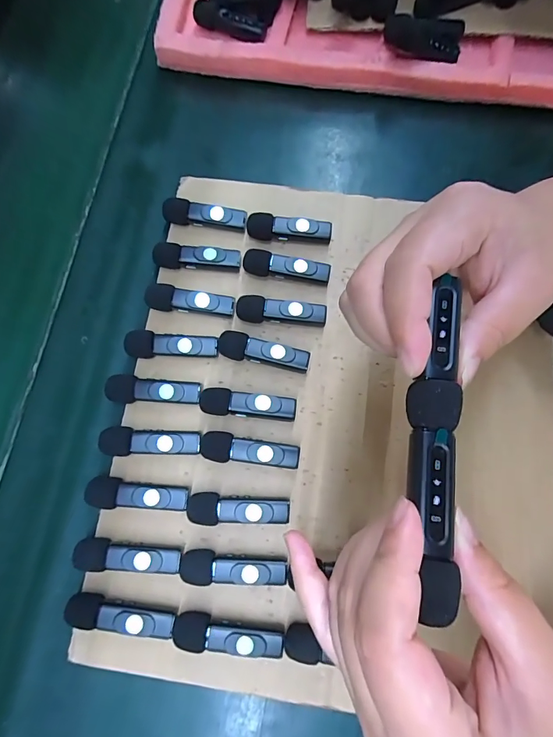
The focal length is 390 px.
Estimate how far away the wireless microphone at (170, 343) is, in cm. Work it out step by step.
Edge pixels: (123, 343), (217, 343)
Physical span across the line of sight ~ 6.7 cm
Span in the image = 217 - 123 = 94 px
Depth = focal length * physical span / span in the image = 390 * 6.7 / 94 = 27.8 cm
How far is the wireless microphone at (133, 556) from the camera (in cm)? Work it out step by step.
Edge pixels: (72, 554), (180, 558)
Physical span across the line of sight ~ 6.7 cm
Span in the image = sqrt((180 - 72)**2 + (558 - 554)**2) = 108 px
Depth = focal length * physical span / span in the image = 390 * 6.7 / 108 = 24.2 cm
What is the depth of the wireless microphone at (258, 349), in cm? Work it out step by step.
Edge pixels: (217, 342), (309, 360)
Physical span across the line of sight ~ 6.7 cm
Span in the image = sqrt((309 - 217)**2 + (360 - 342)**2) = 94 px
Depth = focal length * physical span / span in the image = 390 * 6.7 / 94 = 27.8 cm
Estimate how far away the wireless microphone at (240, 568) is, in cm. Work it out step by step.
Edge pixels: (179, 567), (288, 567)
Physical span across the line of sight ~ 6.8 cm
Span in the image = 288 - 179 = 109 px
Depth = focal length * physical span / span in the image = 390 * 6.8 / 109 = 24.3 cm
